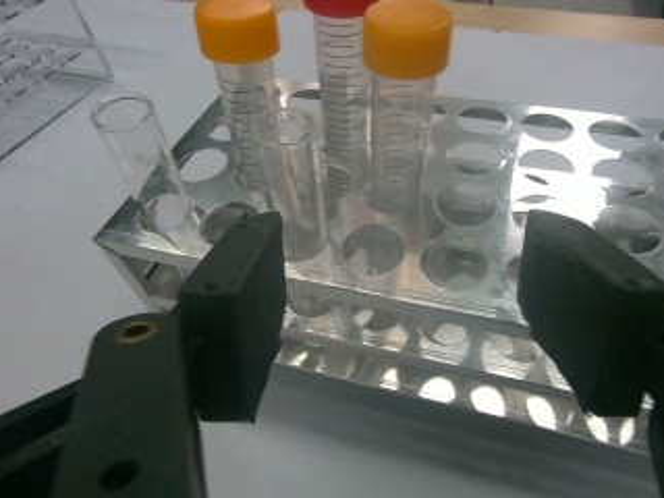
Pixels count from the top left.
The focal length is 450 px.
Compute the norm of the vector from the red-capped tube at <341, 84> to the orange-capped tube at <403, 115>.
1: 5.8cm
2: 3.2cm
2

Is the spot at pixel <34, 386> out past 30cm from the camera?
1: No
2: Yes
1

Estimate how far the spot at pixel <34, 386> lies from the spot at pixel <380, 38> in the physical scene.
1: 9.2cm
2: 4.3cm
3: 19.7cm
4: 2.0cm
3

What is the distance between the camera and the orange-capped tube at <403, 115>?
1: 11.3cm
2: 16.0cm
1

Which one's further back, the red-capped tube at <341, 84> or the spot at pixel <602, 92>?
1: the red-capped tube at <341, 84>
2: the spot at pixel <602, 92>
2

which is deeper the spot at pixel <310, 395> or the spot at pixel <380, 38>
1: the spot at pixel <310, 395>
2: the spot at pixel <380, 38>
1

Tell me the distance between the spot at pixel <368, 258> and the spot at pixel <602, 92>.
1: 12.8cm
2: 6.3cm
3: 26.2cm
4: 53.7cm
3

I want the one farther from the camera, the spot at pixel <438, 123> or the spot at pixel <368, 258>.
1: the spot at pixel <368, 258>
2: the spot at pixel <438, 123>
2

